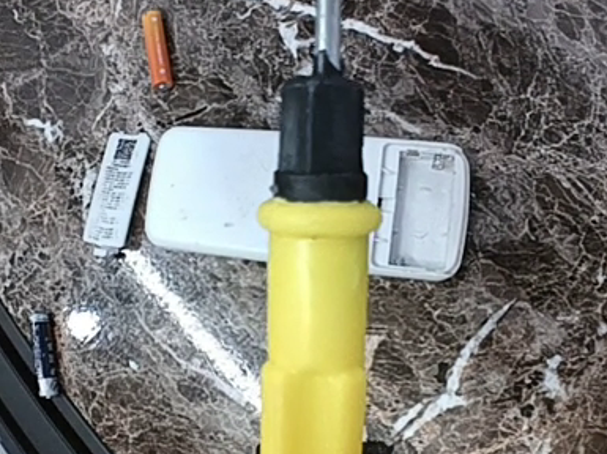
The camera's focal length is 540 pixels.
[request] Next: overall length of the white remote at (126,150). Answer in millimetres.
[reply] 59 millimeters
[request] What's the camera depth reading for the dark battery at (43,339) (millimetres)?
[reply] 240 millimeters
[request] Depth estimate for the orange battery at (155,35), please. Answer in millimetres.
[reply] 249 millimeters
